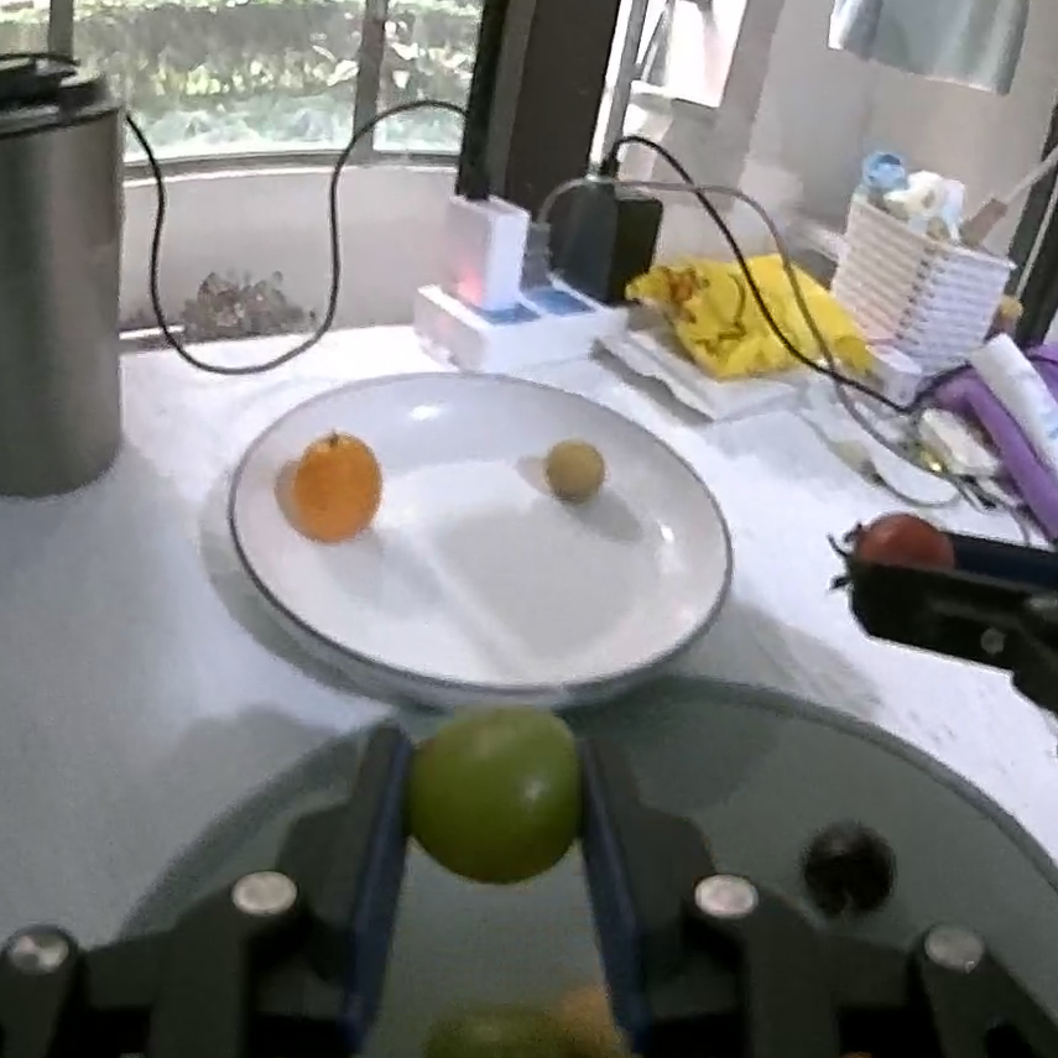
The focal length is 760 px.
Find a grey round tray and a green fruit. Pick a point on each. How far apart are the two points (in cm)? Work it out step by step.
Grey round tray: pixel (965, 795), depth ~ 21.8 cm
Green fruit: pixel (495, 791), depth ~ 10.4 cm
Difference in the image plane ~ 17.3 cm
Depth difference = 21.8 - 10.4 = 11.4 cm
Straight-line distance = sqrt(difference in the image plane**2 + depth difference**2) = sqrt(17.3**2 + 11.4**2) = 20.7 cm
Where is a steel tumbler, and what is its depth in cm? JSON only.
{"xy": [19, 287], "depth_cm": 21.5}
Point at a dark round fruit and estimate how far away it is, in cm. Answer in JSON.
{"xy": [850, 865], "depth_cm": 17.4}
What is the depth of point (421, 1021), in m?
0.15
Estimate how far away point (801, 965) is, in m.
0.06
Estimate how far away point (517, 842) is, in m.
0.10
